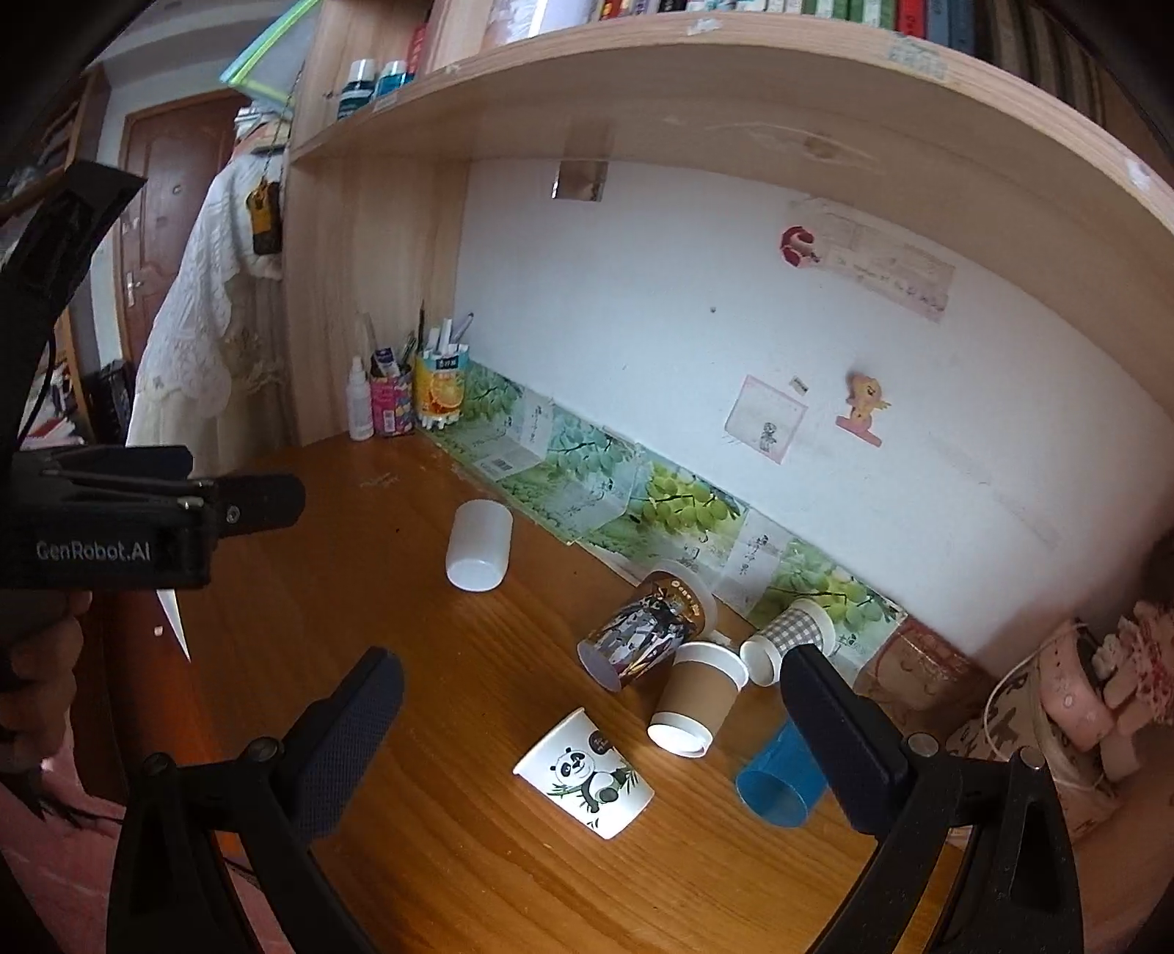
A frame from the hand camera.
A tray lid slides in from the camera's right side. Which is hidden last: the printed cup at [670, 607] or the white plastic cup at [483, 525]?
the white plastic cup
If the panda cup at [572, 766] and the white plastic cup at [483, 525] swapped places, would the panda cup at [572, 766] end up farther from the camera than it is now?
yes
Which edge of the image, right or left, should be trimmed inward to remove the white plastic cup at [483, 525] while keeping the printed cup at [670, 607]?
left
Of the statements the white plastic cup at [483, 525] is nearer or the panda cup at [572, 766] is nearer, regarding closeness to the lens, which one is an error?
the white plastic cup is nearer
